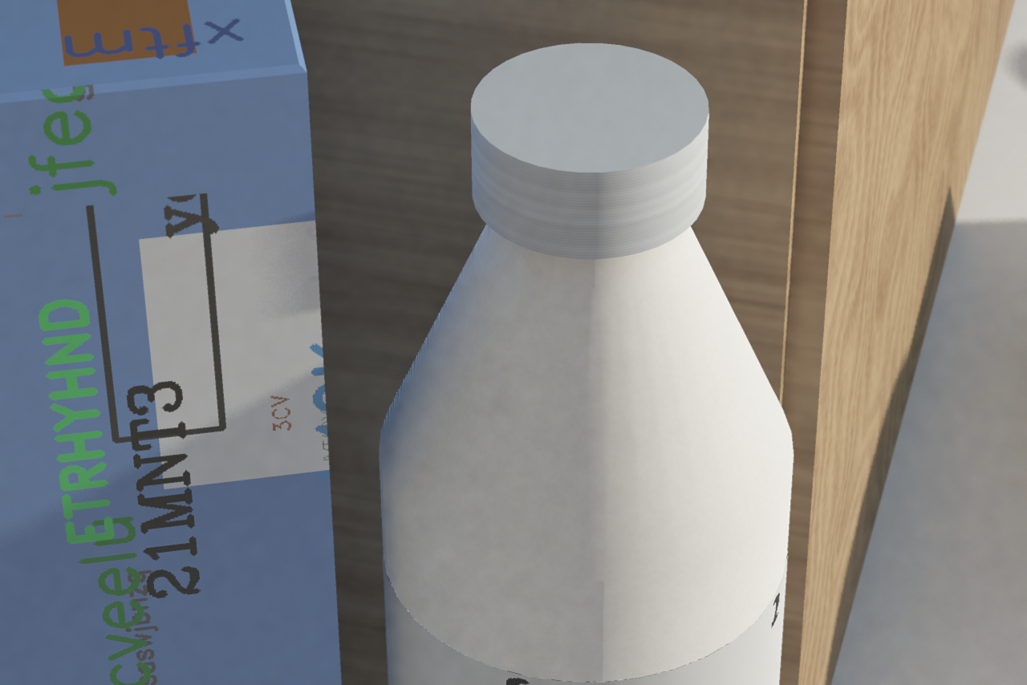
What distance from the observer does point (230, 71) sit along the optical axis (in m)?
0.354

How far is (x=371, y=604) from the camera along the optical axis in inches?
19.89

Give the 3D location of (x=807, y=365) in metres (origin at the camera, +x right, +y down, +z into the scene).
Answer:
(0.045, 0.003, 0.455)

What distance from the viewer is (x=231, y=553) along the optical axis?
1.306 feet

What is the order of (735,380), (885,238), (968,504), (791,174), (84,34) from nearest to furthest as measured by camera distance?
(84,34) → (735,380) → (791,174) → (885,238) → (968,504)

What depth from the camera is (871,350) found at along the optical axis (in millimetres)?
528

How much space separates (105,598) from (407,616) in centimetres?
4.2

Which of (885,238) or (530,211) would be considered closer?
(530,211)

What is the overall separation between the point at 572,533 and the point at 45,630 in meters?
0.073

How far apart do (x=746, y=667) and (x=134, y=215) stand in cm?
11.0

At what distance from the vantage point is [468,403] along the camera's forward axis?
0.389 m

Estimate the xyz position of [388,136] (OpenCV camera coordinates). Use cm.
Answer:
(-1.9, -3.1, 44.6)

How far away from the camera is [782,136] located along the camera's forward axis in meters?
0.427

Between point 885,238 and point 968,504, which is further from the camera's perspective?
point 968,504

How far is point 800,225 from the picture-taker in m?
0.440

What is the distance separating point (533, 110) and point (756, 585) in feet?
0.243

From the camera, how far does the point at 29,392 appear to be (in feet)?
1.235

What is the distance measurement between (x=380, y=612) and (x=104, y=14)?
6.59 inches

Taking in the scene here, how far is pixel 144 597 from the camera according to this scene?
0.400m

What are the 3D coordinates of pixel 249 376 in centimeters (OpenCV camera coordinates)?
(-3.4, 0.4, 38.1)

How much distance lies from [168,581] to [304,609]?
0.064 feet

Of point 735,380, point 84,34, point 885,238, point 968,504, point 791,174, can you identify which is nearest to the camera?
point 84,34
